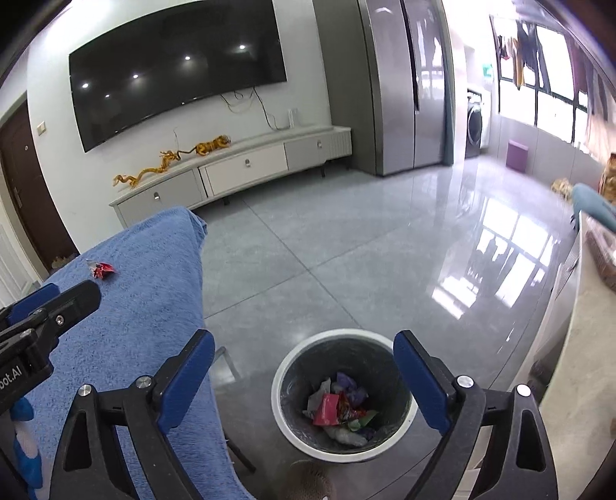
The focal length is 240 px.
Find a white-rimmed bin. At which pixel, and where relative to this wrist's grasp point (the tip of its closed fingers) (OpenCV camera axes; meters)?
(342,392), offset (0.084, 0.241, 0.344)

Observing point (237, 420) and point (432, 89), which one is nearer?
point (237, 420)

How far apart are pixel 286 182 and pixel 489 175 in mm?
2026

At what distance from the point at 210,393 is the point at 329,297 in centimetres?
67.8

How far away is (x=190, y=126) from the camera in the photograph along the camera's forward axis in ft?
4.331

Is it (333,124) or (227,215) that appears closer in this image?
(227,215)

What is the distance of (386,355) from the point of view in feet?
1.323

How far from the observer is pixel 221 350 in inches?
28.68

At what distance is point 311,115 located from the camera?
5.585ft

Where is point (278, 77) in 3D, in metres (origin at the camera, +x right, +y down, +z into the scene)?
(-0.191, -1.419, 1.340)

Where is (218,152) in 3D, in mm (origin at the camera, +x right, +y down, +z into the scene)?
(-566, -770, 1369)

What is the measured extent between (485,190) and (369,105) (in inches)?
45.39

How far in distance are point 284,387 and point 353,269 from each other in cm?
65.5

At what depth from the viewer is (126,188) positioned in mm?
1218

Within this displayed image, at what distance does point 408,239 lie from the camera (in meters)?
1.066

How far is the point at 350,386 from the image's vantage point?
0.490 metres

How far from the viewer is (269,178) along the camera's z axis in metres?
1.579

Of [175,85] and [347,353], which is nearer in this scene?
[347,353]
